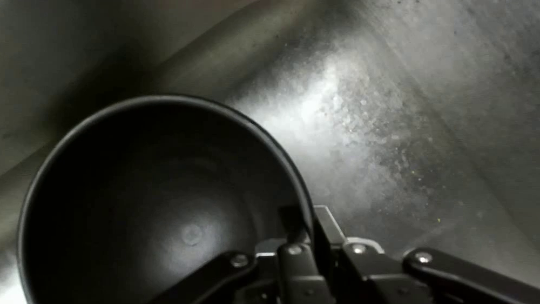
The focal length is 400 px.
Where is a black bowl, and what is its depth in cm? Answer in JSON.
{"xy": [168, 184], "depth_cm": 20.2}
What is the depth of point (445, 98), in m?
0.19
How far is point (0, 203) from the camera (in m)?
0.21
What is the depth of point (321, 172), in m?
0.22
